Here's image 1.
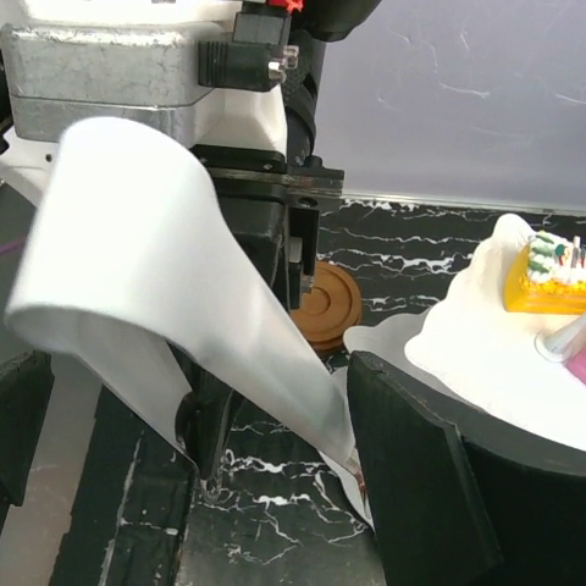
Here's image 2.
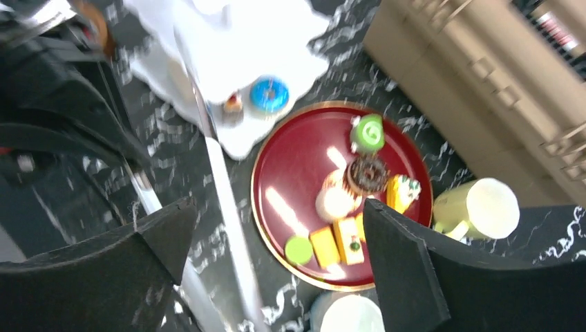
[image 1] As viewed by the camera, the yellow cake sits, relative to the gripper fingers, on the right.
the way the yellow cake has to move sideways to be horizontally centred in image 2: left.
